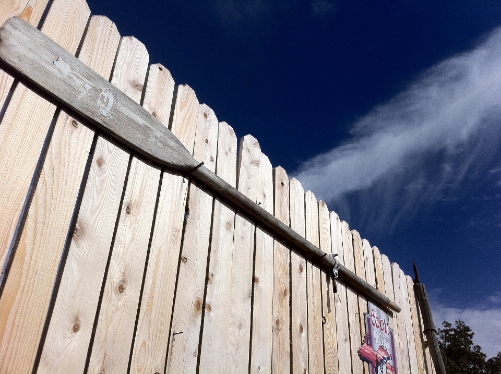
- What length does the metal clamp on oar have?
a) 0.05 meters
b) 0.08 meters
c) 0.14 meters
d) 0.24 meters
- c) 0.14 meters
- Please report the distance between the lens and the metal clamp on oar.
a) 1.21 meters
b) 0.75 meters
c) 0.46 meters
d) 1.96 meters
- d) 1.96 meters
